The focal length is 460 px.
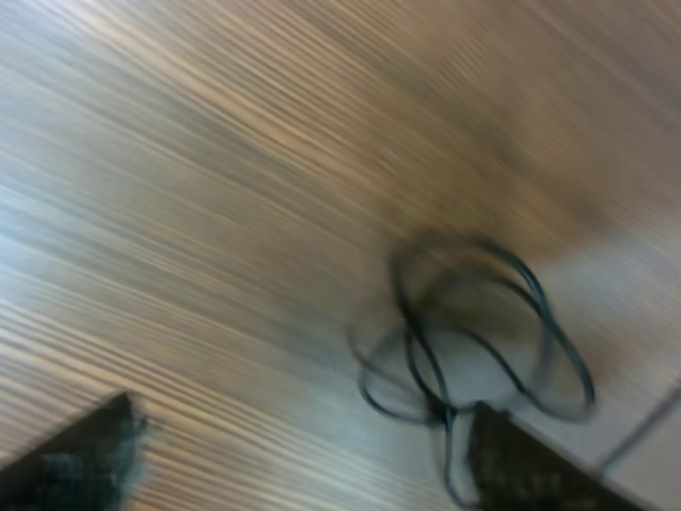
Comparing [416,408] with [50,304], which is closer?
[50,304]

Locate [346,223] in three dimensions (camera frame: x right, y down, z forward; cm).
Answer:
(0.2, -1.4, 20.9)

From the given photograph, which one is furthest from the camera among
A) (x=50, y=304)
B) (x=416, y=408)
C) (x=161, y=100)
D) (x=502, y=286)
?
(x=416, y=408)

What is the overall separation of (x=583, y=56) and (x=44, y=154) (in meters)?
0.224

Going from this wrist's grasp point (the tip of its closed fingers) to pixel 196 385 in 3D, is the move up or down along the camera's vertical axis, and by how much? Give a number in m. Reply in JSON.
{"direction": "down", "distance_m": 0.033}

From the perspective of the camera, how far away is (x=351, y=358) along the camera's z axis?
0.790 feet

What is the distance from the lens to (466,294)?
237 millimetres

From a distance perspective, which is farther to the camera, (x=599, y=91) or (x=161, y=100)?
(x=599, y=91)

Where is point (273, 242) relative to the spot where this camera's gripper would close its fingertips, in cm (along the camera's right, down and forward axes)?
(-2.3, -4.0, 11.2)

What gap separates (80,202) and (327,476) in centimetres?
20.4

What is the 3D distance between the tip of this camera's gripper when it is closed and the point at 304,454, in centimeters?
18.7

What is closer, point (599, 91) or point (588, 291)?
point (599, 91)

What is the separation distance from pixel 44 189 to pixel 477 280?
0.658ft

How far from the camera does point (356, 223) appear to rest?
21.0cm

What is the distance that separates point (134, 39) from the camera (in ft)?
0.540

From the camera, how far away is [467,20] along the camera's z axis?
0.184 m

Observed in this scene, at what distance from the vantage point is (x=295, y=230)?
0.207m

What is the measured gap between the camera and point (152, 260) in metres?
0.200

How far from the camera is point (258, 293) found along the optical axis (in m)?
0.216

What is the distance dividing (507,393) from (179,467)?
0.626 ft

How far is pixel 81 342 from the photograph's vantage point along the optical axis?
210 mm

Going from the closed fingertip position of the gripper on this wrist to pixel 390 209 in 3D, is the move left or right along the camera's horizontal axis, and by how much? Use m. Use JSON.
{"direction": "right", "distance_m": 0.030}

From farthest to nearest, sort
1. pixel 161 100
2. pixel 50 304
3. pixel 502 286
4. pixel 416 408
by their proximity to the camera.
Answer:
pixel 416 408 > pixel 502 286 > pixel 50 304 > pixel 161 100

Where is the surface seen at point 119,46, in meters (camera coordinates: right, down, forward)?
(-0.082, -0.078, 0.164)

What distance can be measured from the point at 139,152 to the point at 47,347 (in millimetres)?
107

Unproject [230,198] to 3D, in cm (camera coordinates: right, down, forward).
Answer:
(-4.8, -2.5, 19.5)

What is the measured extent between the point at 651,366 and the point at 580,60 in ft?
0.615
